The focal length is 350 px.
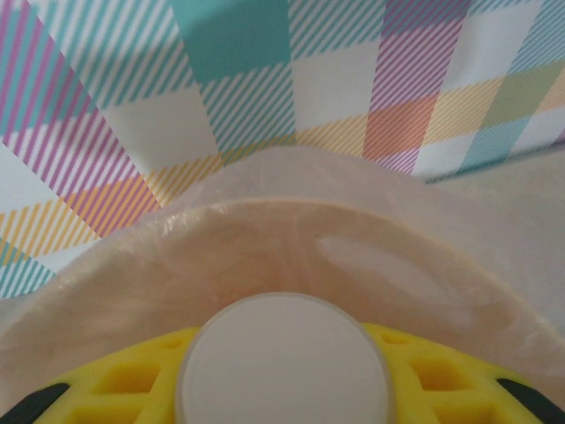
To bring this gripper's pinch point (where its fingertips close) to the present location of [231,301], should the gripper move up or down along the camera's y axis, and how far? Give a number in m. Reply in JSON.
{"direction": "down", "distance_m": 0.030}

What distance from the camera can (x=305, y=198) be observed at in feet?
0.56

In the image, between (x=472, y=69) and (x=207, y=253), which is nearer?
(x=207, y=253)

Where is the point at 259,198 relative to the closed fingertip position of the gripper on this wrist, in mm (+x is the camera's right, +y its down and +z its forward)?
(-9, -43, 80)

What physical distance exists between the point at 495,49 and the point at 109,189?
1.461 ft

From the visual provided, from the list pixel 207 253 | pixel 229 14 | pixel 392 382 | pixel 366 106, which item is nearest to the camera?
pixel 392 382

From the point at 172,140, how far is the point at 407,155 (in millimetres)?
314

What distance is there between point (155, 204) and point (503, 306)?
0.37 meters

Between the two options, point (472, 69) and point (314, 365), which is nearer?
point (314, 365)

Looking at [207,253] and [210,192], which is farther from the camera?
[207,253]

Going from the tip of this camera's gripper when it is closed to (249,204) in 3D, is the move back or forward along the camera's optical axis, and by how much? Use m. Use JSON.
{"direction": "forward", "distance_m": 0.081}

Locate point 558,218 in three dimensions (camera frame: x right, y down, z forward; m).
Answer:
(0.394, 0.008, 0.481)

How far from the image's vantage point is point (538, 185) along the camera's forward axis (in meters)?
0.51

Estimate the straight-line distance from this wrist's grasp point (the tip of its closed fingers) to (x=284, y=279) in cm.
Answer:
14.3

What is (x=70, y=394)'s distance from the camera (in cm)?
6.0

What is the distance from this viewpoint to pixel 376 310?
0.22 m

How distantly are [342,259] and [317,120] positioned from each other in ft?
0.73

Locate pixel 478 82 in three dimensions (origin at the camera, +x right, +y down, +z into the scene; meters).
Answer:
(0.237, -0.154, 0.404)

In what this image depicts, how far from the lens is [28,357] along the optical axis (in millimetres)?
162

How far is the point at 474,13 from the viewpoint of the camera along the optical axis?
328 mm

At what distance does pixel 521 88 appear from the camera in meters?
0.43

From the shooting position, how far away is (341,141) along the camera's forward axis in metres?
0.42

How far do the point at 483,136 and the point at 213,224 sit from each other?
1.546 feet

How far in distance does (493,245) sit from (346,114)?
0.887ft

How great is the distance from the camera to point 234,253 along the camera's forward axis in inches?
8.22

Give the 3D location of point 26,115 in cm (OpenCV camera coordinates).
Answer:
(-20.8, -8.1, 28.4)

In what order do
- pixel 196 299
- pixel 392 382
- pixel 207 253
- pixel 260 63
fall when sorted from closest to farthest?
pixel 392 382 → pixel 207 253 → pixel 196 299 → pixel 260 63
